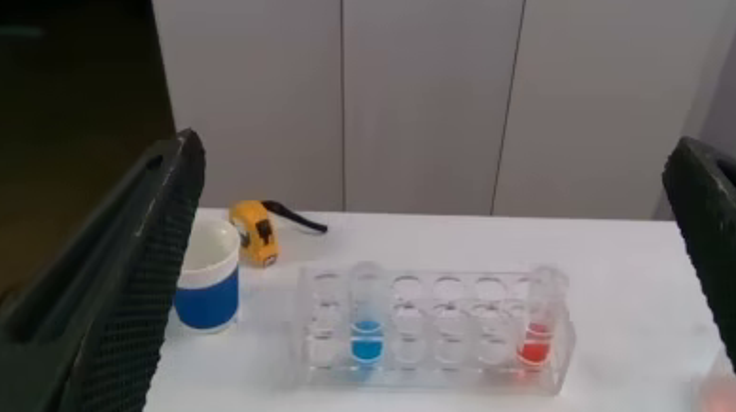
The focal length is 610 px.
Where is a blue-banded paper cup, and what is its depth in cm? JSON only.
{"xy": [209, 284], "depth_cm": 54.4}
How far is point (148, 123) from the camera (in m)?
2.38
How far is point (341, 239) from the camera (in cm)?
69.9
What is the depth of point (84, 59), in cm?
282.4
